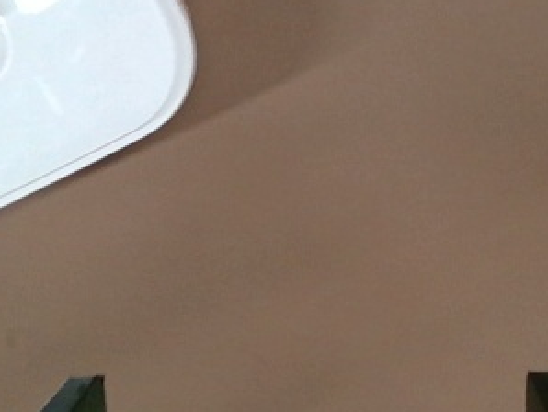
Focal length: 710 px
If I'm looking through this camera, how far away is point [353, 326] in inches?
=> 27.0 in
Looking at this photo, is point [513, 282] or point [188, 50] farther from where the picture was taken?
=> point [513, 282]
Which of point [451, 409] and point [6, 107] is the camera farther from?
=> point [451, 409]
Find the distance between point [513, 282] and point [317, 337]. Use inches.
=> 7.6 in
